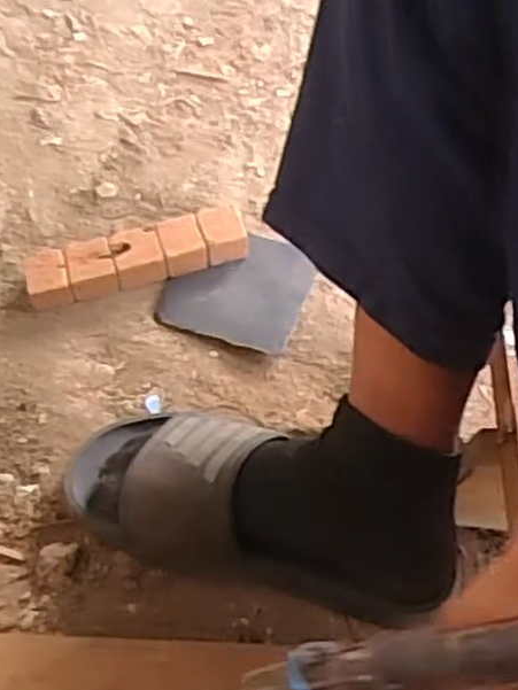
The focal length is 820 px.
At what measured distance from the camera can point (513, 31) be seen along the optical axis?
0.32 metres

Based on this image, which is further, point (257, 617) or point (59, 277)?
point (59, 277)

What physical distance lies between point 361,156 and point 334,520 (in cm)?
22.9

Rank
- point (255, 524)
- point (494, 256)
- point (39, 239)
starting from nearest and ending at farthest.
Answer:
point (494, 256)
point (255, 524)
point (39, 239)

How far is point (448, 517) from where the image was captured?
49.6 centimetres

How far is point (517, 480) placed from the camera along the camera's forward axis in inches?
19.24

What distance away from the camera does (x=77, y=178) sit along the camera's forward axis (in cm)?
74.2

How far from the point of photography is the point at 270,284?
69.6 centimetres

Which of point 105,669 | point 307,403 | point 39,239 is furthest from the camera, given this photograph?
point 39,239

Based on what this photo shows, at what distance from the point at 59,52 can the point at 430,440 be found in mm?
578

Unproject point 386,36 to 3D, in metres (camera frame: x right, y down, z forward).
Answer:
(0.053, -0.130, 0.346)

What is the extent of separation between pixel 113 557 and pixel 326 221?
285 mm

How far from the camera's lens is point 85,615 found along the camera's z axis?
21.20 inches

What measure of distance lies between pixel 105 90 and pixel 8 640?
1.780 feet

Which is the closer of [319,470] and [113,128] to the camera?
[319,470]

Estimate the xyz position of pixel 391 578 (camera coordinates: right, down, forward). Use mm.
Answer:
(78, 140, 509)

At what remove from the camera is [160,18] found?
2.829 ft

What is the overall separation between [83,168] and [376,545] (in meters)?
0.44

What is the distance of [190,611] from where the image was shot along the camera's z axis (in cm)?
55.1

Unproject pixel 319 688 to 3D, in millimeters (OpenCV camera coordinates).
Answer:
(20, 120, 293)

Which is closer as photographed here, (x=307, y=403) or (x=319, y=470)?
(x=319, y=470)

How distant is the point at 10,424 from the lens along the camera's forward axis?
0.61 meters

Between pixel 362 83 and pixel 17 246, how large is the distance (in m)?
0.42
